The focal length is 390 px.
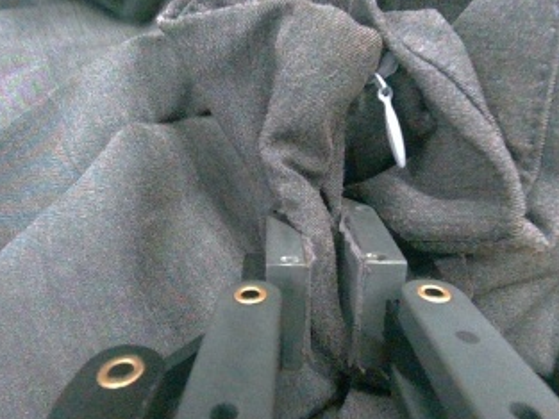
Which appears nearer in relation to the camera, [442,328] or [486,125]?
[442,328]

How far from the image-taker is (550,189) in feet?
0.30

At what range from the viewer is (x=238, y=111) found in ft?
0.33

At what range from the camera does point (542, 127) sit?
0.09 m

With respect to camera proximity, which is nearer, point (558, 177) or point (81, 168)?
point (558, 177)

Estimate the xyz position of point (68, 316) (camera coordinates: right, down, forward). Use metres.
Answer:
(-0.048, 0.024, 0.089)

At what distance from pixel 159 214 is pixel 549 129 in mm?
99

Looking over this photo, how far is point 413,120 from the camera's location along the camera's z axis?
96mm

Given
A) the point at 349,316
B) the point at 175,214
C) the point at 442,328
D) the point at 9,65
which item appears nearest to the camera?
the point at 442,328

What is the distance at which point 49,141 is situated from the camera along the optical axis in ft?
0.42

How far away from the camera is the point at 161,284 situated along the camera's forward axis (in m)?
0.09

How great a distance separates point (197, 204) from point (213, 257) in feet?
0.07

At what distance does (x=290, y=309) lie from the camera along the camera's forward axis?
0.08m

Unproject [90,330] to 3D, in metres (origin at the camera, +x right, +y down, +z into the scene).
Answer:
(-0.043, 0.028, 0.088)

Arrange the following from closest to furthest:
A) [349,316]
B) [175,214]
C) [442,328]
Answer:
1. [442,328]
2. [349,316]
3. [175,214]

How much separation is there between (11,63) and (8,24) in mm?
29

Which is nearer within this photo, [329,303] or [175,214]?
[329,303]

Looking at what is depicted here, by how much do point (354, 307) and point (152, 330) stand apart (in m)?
0.05

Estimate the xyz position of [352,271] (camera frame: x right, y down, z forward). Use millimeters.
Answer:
(15, 13, 80)

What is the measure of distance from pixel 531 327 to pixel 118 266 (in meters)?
0.10

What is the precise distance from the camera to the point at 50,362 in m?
0.09

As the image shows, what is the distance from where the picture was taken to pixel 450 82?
0.09 m
